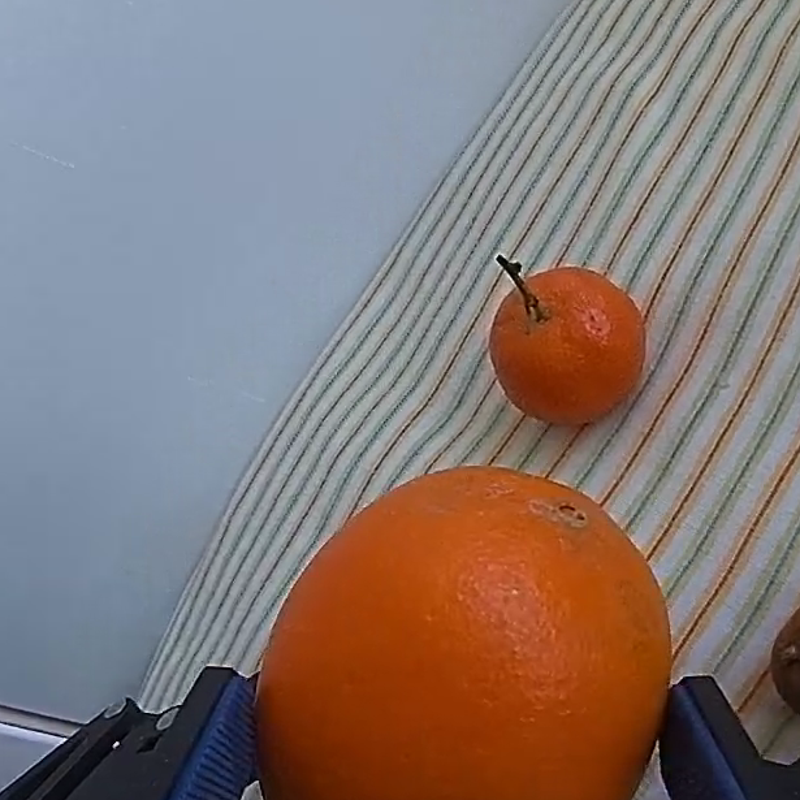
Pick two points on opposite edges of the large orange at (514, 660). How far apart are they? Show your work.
True size ≈ 5.8 cm
Edges: (257, 707), (669, 633)
Apparent size = sqrt((669 - 257)^2 + (707 - 633)^2) = 419 px
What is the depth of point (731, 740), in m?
0.09
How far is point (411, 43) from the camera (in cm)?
24.5
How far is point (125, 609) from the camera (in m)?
0.28
